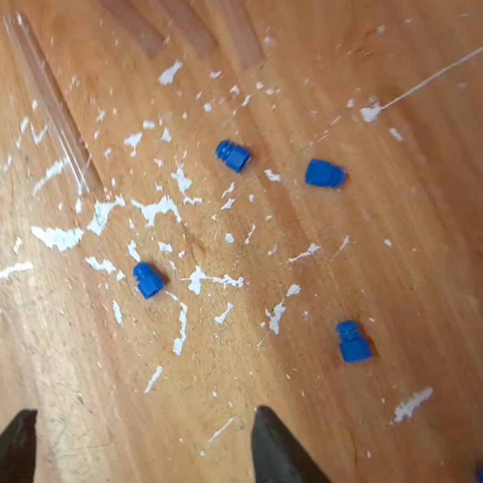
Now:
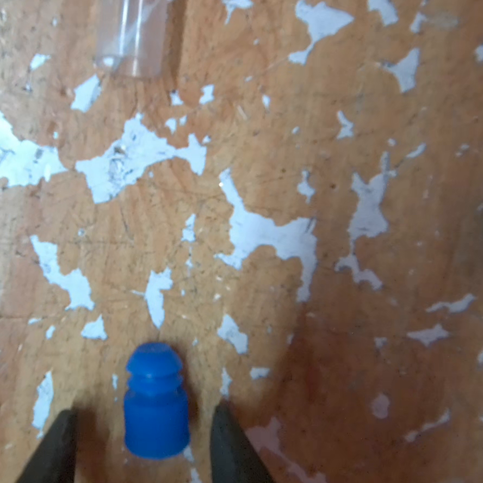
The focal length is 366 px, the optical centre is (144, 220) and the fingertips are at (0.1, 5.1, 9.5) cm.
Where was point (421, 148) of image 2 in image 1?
[185, 153]
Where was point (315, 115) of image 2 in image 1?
[148, 166]
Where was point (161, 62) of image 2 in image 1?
[94, 182]
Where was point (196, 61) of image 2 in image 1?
[105, 175]
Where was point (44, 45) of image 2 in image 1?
[59, 201]
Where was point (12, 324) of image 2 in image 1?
[93, 292]
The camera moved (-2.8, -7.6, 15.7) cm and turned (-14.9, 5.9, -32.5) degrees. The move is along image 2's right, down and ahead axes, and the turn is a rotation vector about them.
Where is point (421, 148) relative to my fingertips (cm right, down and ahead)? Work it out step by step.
Same point in image 1: (185, 153)
Lens distortion: small
Corrected for the turn = (185, 153) rotated by (14.9, -5.9, 32.5) degrees = (210, 79)
Shift in x = 210 − 421 = -211 px
Pixels from centre = 210 − 144 = 66 px
Depth = (focal length × move right − pixels from centre × move ahead) ÷ shift = (366 × (-2.8) − 66 × 15.7) ÷ (-211) = (-1024.8 − 1036.2) ÷ (-211) = -2061 ÷ (-211) = 9.8 cm
Right of the camera = (x − centre x) × depth ÷ focal length = (421 − 144) × 9.8 ÷ 366 = 7.4 cm
Down from the camera = (y − centre y) × depth ÷ focal length = (148 − 220) × 9.8 ÷ 366 = -1.9 cm
From the fingertips = (right, down, depth) − fingertips = (7.4, -1.9, 9.8) − (0.1, 5.1, 9.5) = (7.3, -7.0, 0.3) cm
If I closed now, would that point be between the fingertips? no
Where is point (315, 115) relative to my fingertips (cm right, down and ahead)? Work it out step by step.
Same point in image 1: (148, 166)
Lens distortion: small
Corrected for the turn = (148, 166) rotated by (14.9, -5.9, 32.5) degrees = (169, 69)
Shift in x = 169 − 315 = -146 px
Pixels from centre = 169 − 144 = 25 px
Depth = (focal length × move right − pixels from centre × move ahead) ÷ shift = (366 × (-2.8) − 25 × 15.7) ÷ (-146) = (-1024.8 − 392.5) ÷ (-146) = -1417.3 ÷ (-146) = 9.7 cm
Right of the camera ≈ 4.5 cm
Down from the camera ≈ -2.6 cm
From the fingertips = (right, down, depth) − fingertips = (4.5, -2.6, 9.7) − (0.1, 5.1, 9.5) = (4.4, -7.7, 0.2) cm
If I closed now, would that point be between the fingertips? no
